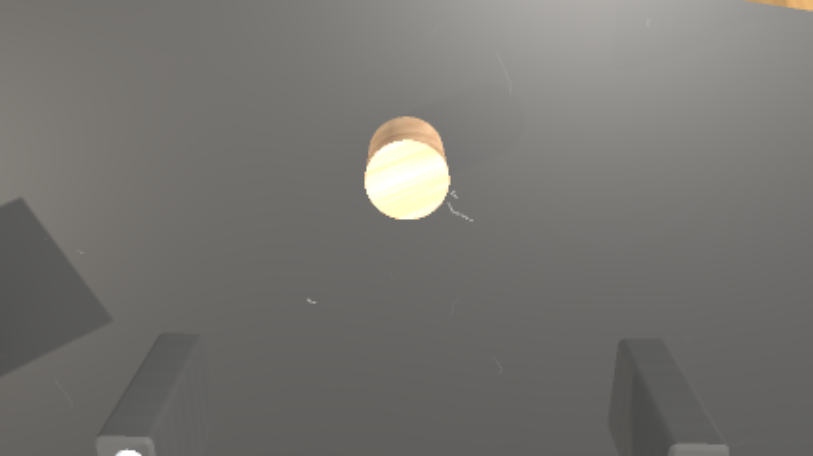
What lateral offset separates the point at [588, 77] from the gripper's fingertips? -> 2.0 in right
fingertips—the cylinder near [407, 168] distance? -> 2.9 in
How far sideways must you move the gripper to be aligned with the point at [680, 172]? -> 3.1 in right
Looking at this wrist-camera photo, should the end effector go up or down to be pointed right at the point at [588, 77]? -> up
you're the gripper. is the point at [771, 75] less than 10 in from your fingertips? -> yes
